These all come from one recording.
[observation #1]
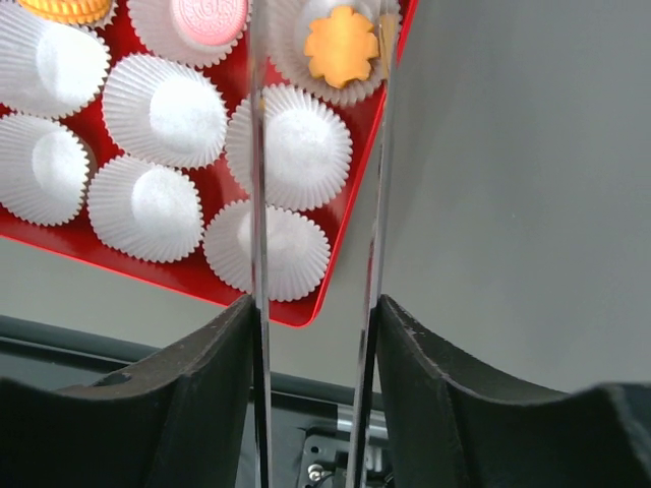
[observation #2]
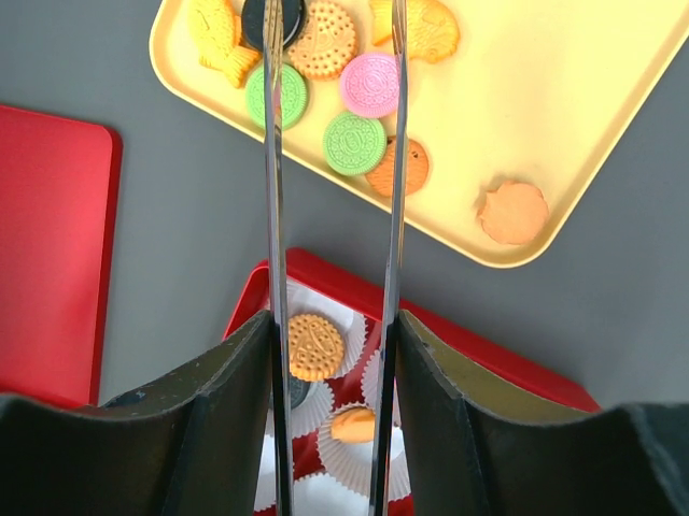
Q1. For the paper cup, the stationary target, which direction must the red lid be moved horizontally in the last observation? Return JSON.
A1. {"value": "right"}

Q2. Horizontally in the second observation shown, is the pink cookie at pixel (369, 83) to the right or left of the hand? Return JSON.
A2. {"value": "right"}

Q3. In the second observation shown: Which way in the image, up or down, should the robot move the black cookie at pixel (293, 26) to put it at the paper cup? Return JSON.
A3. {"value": "down"}

